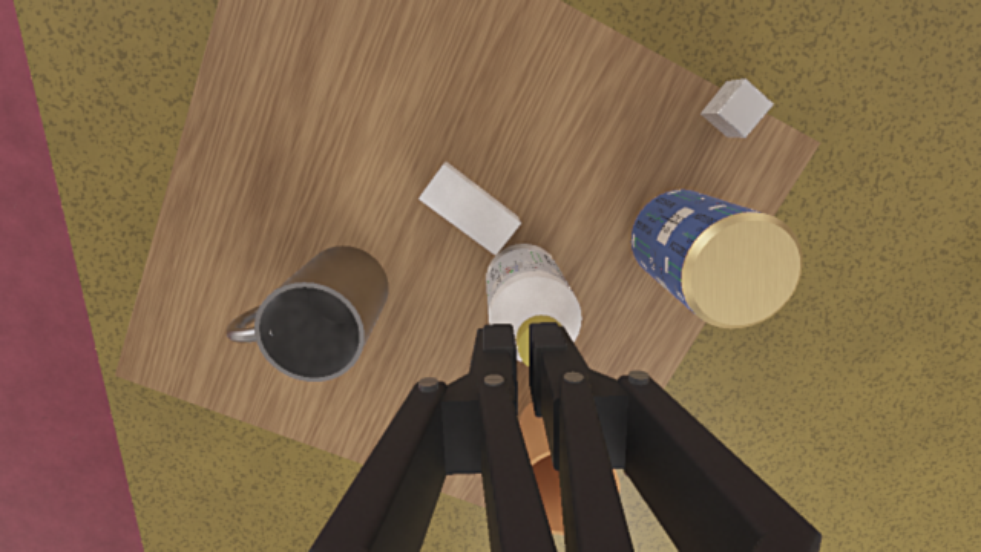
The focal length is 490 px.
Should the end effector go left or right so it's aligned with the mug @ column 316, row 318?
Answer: Left.
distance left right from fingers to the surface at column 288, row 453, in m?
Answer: Left 0.191 m.
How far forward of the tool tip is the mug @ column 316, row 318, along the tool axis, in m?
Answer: 0.233 m.
